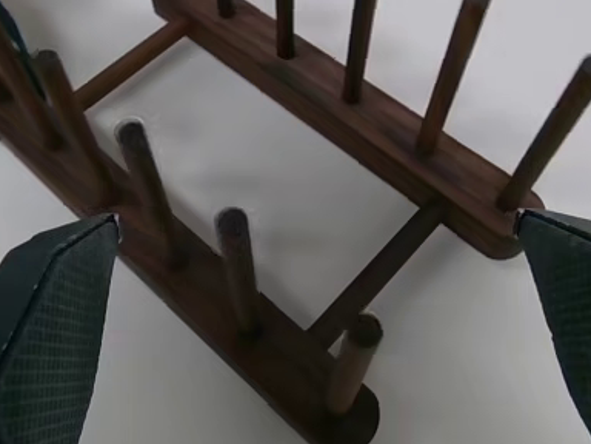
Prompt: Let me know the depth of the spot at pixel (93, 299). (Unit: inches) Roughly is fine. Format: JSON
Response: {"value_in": 4}

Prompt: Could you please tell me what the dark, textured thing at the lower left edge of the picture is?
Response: It appears to be one of the gripper's fingers.

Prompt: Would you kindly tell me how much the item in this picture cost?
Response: Sorry, the photo can't show that.

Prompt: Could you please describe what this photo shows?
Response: A dark brown wooden rack with two long rails, upright pegs and connecting crossbars rests on a plain, pale surface. Dark, textured gripper fingers are visible at the left and right edges of the picture.

